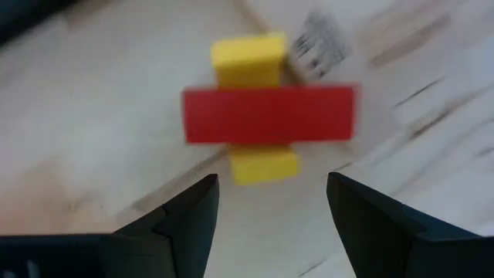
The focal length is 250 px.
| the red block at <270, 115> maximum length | 74mm |
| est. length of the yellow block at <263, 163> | 29mm |
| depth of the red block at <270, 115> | 105mm |
